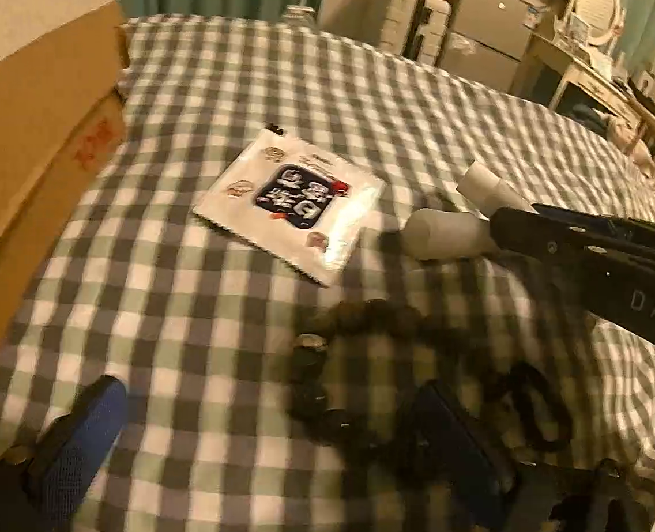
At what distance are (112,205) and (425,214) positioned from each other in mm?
131

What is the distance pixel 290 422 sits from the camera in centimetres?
9.6

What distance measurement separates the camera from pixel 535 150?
0.807 feet

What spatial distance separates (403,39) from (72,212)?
1513 millimetres

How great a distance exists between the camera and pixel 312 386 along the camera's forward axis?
104mm

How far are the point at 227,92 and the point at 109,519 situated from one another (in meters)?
0.21

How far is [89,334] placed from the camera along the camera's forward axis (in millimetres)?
96

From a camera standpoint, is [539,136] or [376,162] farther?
[539,136]

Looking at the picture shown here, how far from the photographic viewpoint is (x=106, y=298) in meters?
0.11

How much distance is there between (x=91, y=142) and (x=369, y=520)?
0.17 metres

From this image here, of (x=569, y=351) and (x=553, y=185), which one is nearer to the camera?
(x=569, y=351)

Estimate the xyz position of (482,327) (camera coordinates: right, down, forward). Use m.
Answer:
(0.063, 0.023, 0.132)

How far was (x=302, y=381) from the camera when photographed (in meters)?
0.10

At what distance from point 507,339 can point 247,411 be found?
0.343 feet

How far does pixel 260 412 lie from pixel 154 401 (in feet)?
0.10

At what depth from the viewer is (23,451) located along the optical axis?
49 mm

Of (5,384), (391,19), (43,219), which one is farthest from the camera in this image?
(391,19)

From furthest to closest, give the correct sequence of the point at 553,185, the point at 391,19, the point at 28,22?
the point at 391,19
the point at 553,185
the point at 28,22

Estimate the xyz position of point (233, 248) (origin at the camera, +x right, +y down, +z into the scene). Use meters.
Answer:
(-0.035, -0.007, 0.129)

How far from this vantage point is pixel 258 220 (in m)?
0.14

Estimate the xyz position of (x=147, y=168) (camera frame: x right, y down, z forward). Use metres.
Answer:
(-0.081, -0.047, 0.146)

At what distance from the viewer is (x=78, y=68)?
3.39 inches
